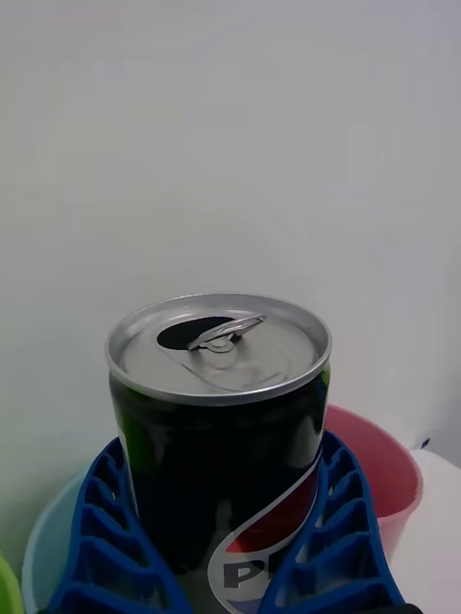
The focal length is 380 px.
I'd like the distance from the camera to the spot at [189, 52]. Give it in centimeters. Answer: 23.9 centimeters.
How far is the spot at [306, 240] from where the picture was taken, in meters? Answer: 0.362 meters.
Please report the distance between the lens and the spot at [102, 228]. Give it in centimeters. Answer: 24.5 centimeters.
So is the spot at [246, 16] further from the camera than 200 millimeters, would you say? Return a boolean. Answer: True
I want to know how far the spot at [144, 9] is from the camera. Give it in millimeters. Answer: 216 millimeters.
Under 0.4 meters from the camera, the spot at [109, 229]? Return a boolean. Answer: True
